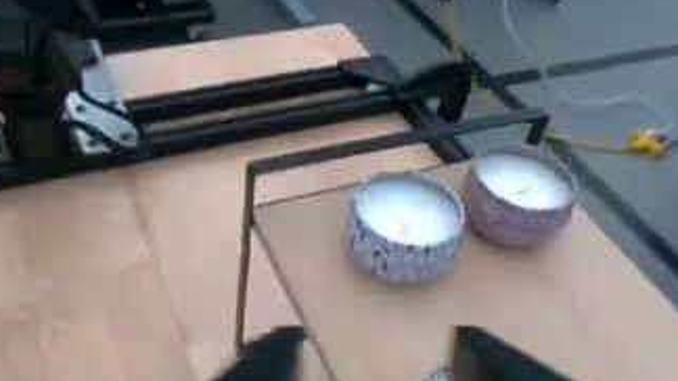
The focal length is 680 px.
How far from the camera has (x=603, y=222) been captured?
2033 millimetres

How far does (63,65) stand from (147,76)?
0.639 feet

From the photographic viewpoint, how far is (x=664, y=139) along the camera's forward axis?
7.880 ft

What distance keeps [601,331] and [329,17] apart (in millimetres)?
2494

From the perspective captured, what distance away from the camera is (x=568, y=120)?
242.3 centimetres

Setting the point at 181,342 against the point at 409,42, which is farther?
the point at 409,42

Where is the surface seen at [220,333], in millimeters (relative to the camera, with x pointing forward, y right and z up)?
(499, -90, -108)

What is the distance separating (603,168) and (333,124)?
5.765 feet

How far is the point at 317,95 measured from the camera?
0.73 metres

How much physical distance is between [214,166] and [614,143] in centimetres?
200.9

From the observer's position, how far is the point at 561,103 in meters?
2.50

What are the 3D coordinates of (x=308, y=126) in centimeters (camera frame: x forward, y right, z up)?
(69.5, -3.2, 6.4)

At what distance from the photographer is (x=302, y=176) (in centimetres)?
64.7

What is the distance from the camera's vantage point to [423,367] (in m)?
0.32

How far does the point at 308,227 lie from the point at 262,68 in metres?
0.42

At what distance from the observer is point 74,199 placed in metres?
0.58

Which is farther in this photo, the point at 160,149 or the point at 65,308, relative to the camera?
the point at 160,149

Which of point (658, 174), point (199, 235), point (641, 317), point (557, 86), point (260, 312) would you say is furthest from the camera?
point (557, 86)

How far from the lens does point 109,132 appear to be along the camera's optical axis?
616 millimetres

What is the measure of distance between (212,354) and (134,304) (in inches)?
3.00

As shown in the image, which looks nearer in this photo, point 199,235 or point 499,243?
point 499,243

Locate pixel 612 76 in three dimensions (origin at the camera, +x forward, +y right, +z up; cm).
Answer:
(268.4, 105.0, 43.5)

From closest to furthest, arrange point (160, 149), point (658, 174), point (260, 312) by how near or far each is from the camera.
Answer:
1. point (260, 312)
2. point (160, 149)
3. point (658, 174)
